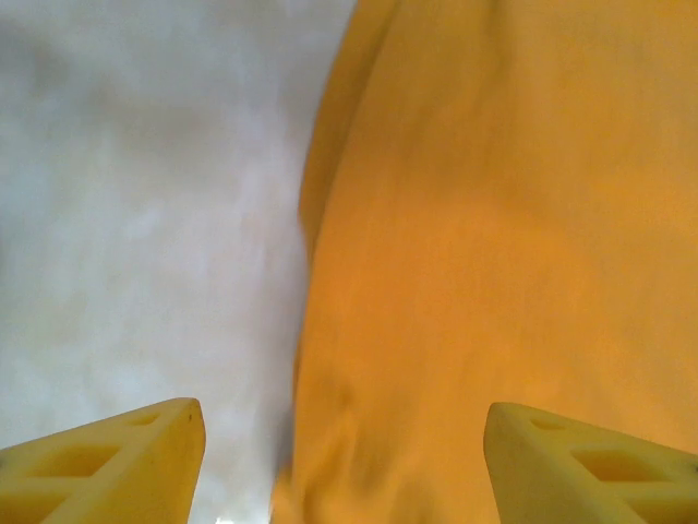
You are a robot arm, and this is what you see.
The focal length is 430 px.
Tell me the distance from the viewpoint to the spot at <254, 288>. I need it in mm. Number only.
185
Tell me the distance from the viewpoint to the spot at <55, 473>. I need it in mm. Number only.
69
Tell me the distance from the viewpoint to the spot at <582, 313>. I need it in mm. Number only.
203
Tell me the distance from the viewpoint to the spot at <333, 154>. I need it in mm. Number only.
186
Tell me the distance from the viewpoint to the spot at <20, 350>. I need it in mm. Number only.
175
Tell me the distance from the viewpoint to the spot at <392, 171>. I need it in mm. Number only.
186
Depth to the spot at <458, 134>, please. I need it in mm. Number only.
189
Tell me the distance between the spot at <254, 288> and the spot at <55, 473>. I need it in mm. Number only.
119
